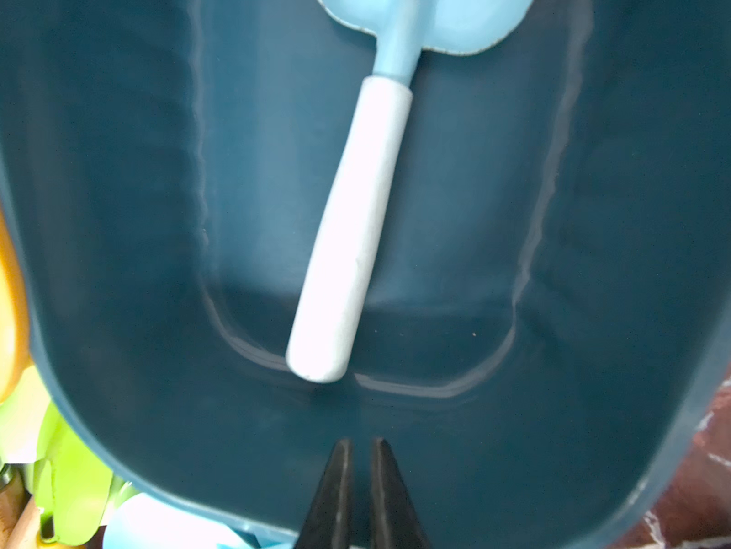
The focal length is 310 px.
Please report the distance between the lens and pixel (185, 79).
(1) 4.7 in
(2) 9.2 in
1
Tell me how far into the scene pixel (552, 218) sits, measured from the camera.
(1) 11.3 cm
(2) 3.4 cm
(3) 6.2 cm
1
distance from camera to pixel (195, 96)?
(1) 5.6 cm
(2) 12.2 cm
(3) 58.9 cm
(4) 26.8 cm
2
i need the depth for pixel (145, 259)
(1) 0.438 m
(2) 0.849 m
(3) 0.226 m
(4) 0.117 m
4
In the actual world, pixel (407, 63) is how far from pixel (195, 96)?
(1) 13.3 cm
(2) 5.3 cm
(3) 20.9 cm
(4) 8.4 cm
4
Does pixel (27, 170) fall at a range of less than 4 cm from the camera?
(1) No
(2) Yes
1
